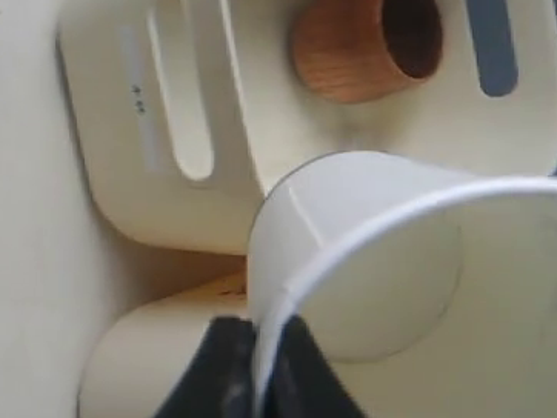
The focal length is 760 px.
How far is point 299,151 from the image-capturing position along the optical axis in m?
0.480

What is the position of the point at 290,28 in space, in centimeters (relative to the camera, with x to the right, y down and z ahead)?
(0.7, -11.5, 47.5)

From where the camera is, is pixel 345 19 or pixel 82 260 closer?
pixel 82 260

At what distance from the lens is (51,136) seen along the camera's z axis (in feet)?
1.215

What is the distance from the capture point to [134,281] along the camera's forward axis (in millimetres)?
399

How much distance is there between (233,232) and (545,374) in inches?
6.46

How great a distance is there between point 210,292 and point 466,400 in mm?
220

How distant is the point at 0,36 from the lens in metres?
0.354

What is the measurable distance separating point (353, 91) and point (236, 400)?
1.252 ft

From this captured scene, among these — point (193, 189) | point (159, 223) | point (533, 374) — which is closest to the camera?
point (533, 374)

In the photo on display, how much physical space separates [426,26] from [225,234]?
215 mm

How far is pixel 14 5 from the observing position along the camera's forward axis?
0.359 meters

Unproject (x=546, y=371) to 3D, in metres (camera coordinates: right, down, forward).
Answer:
(0.056, 0.034, 0.163)

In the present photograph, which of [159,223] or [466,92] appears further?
[466,92]

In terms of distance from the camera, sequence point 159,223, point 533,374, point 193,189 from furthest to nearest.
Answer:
1. point 159,223
2. point 193,189
3. point 533,374

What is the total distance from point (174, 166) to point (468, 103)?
8.91 inches

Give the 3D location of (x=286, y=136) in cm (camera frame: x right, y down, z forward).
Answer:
(0.5, -4.6, 47.3)

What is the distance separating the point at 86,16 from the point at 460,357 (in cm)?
24.0

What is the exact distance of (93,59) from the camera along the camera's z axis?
34.5cm

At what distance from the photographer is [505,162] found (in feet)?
1.426

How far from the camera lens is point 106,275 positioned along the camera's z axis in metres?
0.389

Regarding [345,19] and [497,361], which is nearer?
[497,361]

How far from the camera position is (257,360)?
0.102 metres
